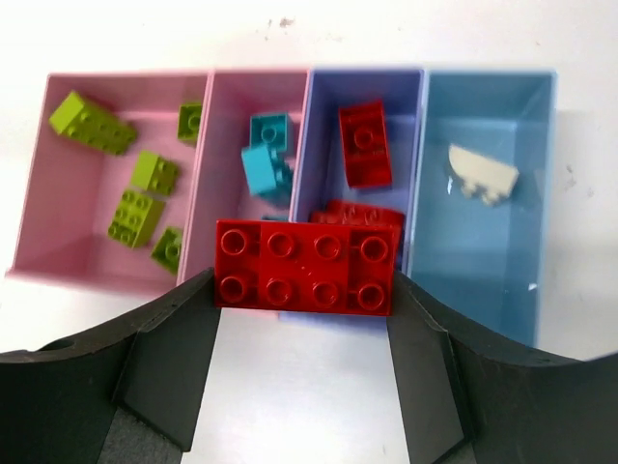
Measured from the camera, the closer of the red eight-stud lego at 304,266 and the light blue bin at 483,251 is the red eight-stud lego.
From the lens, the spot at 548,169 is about 214 mm away.
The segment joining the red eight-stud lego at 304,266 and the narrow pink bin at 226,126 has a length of 198 mm.
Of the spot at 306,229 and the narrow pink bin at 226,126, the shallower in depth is the spot at 306,229.
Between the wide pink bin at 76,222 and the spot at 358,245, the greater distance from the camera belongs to the wide pink bin at 76,222.
